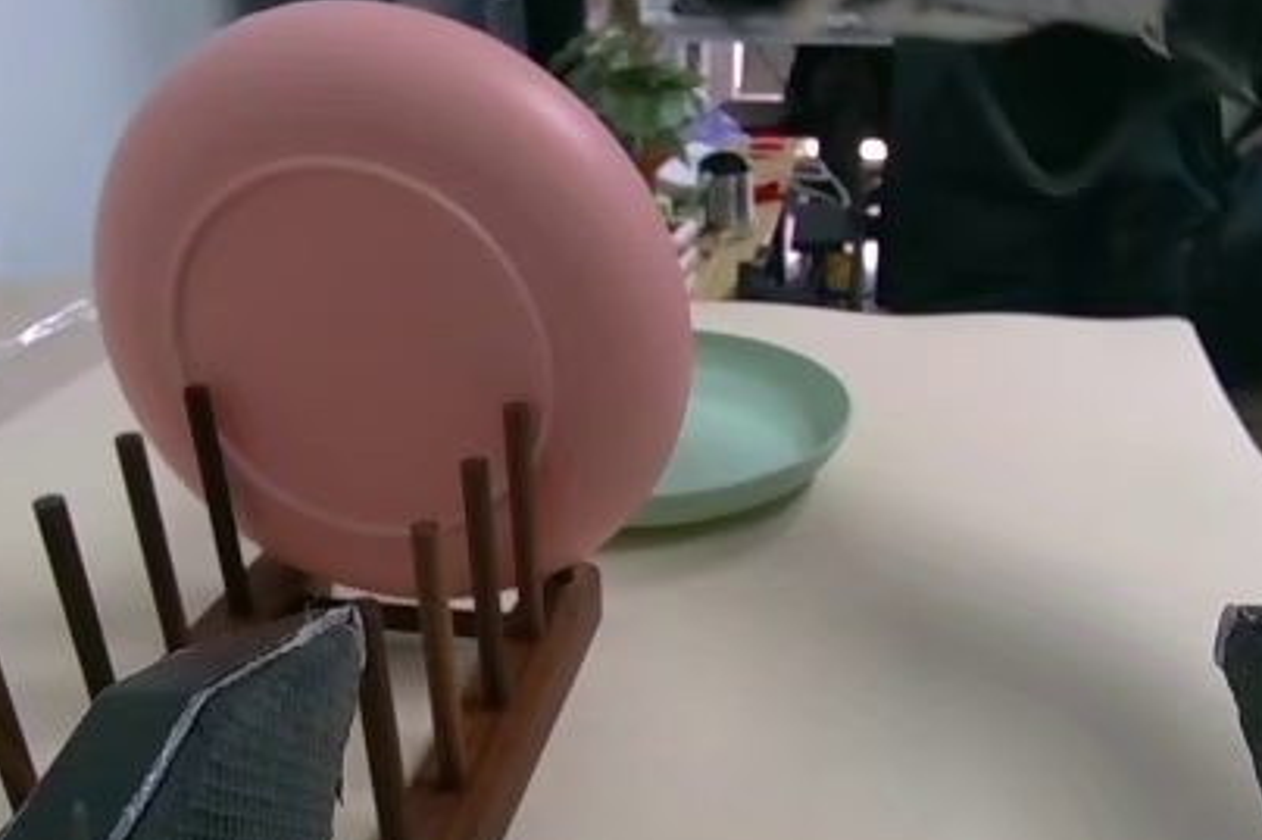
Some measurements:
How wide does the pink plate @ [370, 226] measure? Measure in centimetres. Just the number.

17.5

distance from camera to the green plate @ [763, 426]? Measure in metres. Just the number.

0.567

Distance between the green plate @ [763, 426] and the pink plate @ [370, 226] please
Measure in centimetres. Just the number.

27.2

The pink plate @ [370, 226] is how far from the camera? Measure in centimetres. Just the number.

32.5

